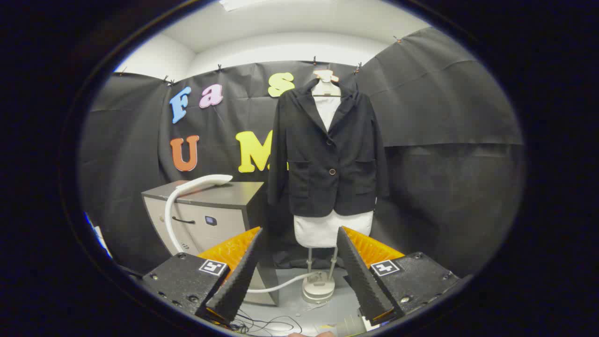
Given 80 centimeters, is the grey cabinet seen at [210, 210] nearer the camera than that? yes
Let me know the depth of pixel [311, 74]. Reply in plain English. I'd say 92.9 centimeters.
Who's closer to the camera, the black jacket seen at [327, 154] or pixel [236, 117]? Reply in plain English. The black jacket seen at [327, 154] is closest.
